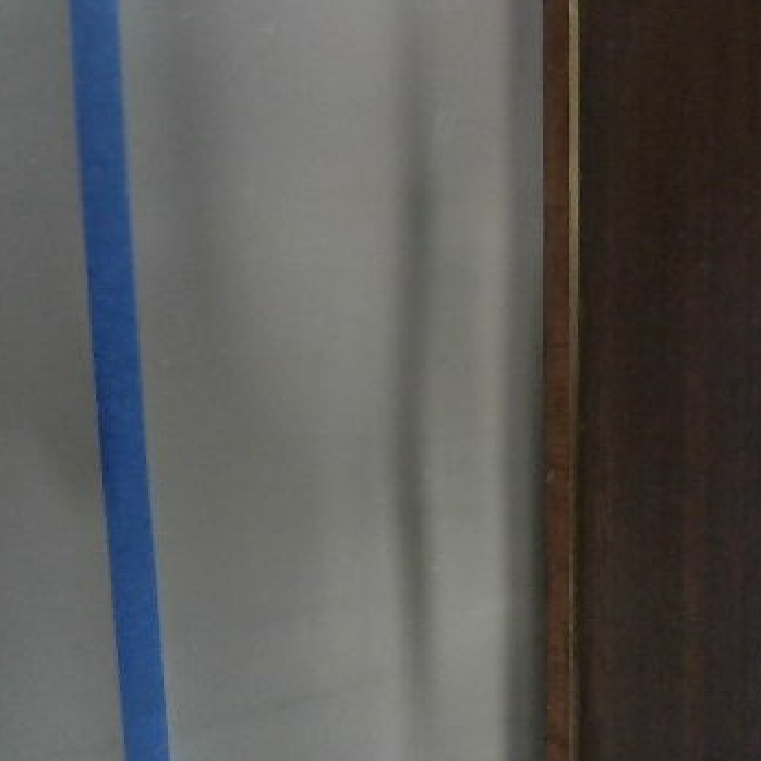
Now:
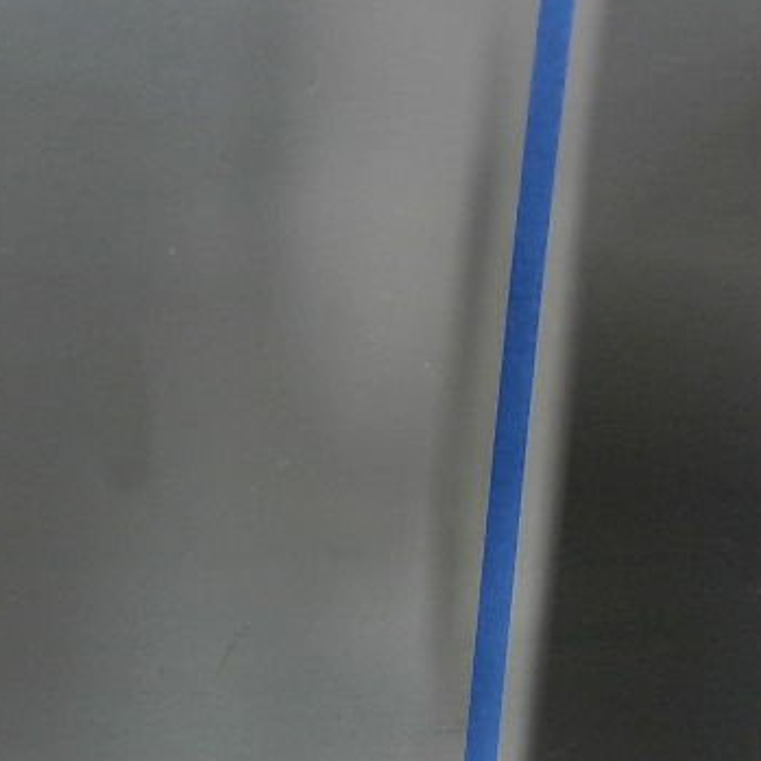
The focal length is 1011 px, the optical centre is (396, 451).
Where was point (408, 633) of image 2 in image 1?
[31, 746]
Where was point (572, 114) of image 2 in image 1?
[139, 109]
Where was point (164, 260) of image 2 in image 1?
out of view
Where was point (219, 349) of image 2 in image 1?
out of view
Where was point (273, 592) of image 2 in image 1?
out of view
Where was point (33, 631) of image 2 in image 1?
out of view
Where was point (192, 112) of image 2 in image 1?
out of view
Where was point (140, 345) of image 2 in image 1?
out of view
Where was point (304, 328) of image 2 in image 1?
out of view
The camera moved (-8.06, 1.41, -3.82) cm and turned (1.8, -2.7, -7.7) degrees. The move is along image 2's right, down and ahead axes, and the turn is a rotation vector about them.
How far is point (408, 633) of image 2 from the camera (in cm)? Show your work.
Same point in image 1: (31, 746)
Lens distortion: small
Without the rotation = (31, 746) rotated by (-1.8, 2.7, 7.7) degrees = (43, 727)
Parallax in x = 43 - 408 = -365 px
Pixels from centre = 43 - 396 = -353 px
Depth = (focal length * move right - pixels from centre * move ahead) / parallax = (1011 * (-8.06) - (-353) * (-3.82)) / (-365) = (-8148.66 - 1348.46) / (-365) = -9497.12 / (-365) = 26.0 cm
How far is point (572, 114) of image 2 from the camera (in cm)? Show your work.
Same point in image 1: (139, 109)
Lens distortion: small
Without the rotation = (139, 109) rotated by (-1.8, 2.7, 7.7) degrees = (236, 120)
Parallax in x = 236 - 572 = -336 px
Pixels from centre = 236 - 396 = -160 px
Depth = (focal length * move right - pixels from centre * move ahead) / parallax = (1011 * (-8.06) - (-160) * (-3.82)) / (-336) = (-8148.66 - 611.2) / (-336) = -8759.86 / (-336) = 26.1 cm
